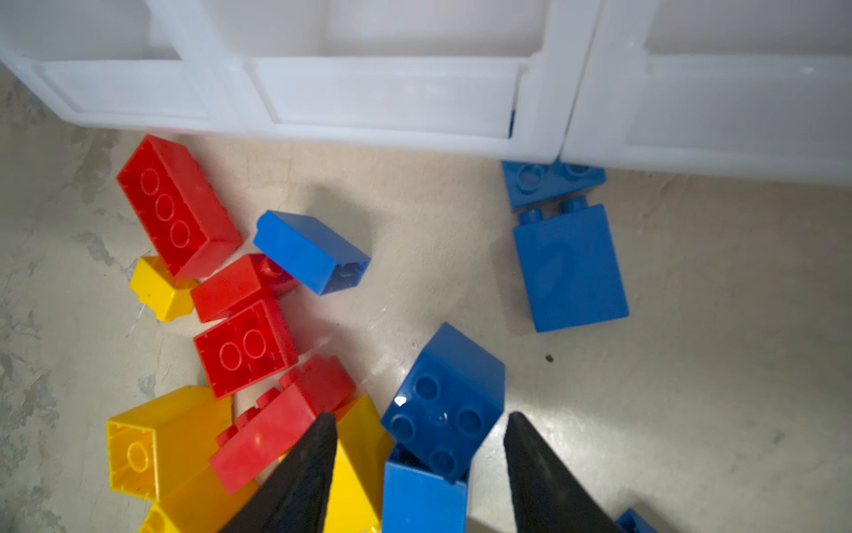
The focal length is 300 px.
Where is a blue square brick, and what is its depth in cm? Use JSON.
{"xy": [424, 506], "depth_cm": 11.1}
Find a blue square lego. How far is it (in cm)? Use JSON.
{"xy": [445, 409], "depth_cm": 10.0}
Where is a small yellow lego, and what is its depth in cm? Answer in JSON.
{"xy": [164, 293], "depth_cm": 16.6}
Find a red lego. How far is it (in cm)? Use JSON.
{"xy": [182, 213], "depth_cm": 15.4}
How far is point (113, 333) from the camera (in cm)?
19.9
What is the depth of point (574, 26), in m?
0.069
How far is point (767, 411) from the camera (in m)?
0.108
